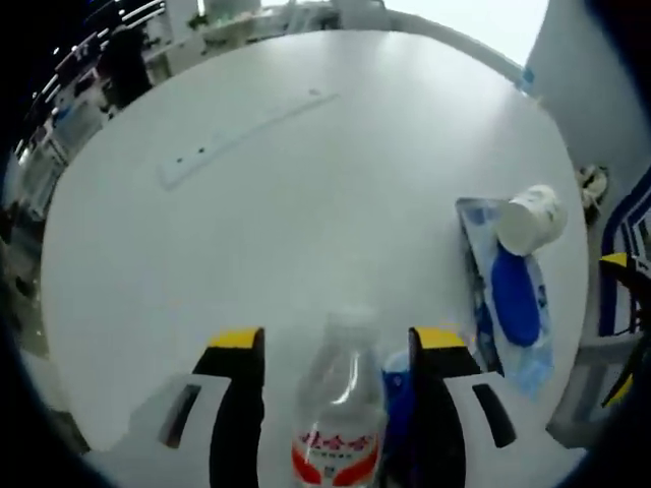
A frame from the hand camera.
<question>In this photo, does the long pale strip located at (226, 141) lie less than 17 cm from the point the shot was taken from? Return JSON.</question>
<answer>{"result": false}</answer>
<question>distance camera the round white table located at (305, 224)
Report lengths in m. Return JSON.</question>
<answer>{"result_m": 0.181}</answer>
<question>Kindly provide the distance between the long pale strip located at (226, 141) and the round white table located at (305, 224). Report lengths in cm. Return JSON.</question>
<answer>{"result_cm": 16.2}</answer>
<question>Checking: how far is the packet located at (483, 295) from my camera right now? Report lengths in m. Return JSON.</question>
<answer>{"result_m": 0.140}</answer>
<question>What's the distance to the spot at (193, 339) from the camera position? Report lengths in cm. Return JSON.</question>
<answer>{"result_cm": 13.0}</answer>
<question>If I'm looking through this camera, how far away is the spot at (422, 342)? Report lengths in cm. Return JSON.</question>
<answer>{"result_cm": 8.4}</answer>
